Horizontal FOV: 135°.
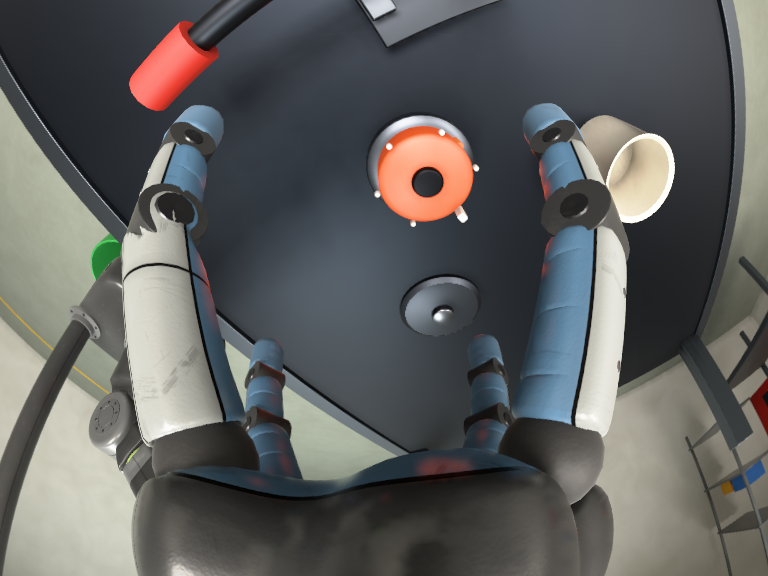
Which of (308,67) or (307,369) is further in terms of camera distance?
(307,369)

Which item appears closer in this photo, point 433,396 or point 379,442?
point 433,396

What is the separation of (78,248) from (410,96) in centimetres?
200.9

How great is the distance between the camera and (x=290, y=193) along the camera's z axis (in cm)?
36.6

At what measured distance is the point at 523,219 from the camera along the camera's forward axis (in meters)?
0.40

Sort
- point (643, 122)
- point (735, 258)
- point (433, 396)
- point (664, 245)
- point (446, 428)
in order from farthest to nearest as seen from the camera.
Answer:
point (735, 258) → point (446, 428) → point (433, 396) → point (664, 245) → point (643, 122)

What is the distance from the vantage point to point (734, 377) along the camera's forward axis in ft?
4.19

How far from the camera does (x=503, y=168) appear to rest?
0.35 meters

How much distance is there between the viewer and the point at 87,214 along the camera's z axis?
1.15 meters

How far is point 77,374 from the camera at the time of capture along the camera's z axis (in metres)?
2.13

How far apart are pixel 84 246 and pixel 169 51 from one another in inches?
74.29

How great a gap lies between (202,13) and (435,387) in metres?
0.72

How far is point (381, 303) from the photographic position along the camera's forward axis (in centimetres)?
48.9

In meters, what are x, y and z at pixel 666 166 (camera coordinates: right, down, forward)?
(0.332, -0.143, 0.263)

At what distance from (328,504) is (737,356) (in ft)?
14.14

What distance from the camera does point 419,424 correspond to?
0.77m

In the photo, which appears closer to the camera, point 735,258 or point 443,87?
point 443,87

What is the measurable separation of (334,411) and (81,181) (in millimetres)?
656

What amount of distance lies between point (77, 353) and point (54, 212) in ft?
4.93

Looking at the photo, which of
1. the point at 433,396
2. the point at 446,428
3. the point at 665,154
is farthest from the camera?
the point at 446,428

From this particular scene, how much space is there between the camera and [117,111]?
0.27m

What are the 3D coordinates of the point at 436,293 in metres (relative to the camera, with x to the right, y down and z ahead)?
(0.075, 0.008, 0.464)

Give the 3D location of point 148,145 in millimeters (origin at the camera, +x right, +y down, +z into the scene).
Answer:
(-290, -175, 302)
